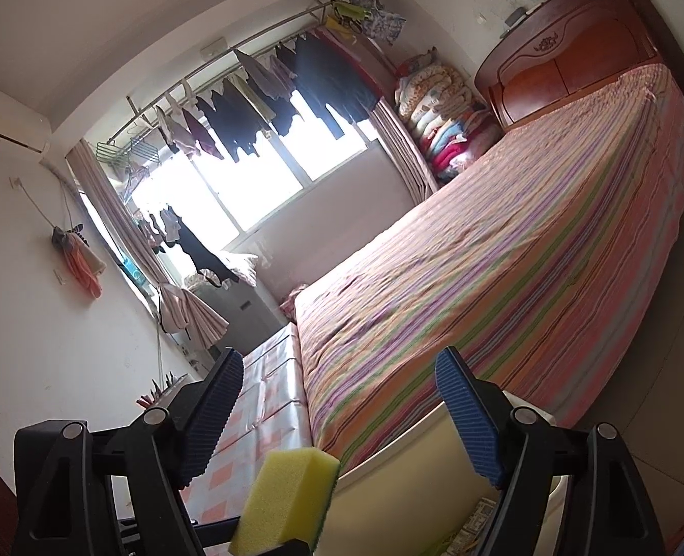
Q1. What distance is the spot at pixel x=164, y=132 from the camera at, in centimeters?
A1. Depth: 198.2 cm.

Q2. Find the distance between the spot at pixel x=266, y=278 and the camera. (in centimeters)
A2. Estimated at 284.5 cm.

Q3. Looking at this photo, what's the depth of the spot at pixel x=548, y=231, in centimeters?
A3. It's 44.8 cm away.

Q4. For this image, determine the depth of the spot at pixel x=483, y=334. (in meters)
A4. Estimated at 0.405 m.

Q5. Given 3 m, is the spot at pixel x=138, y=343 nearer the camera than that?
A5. Yes.

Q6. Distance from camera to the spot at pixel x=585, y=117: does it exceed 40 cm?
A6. Yes.

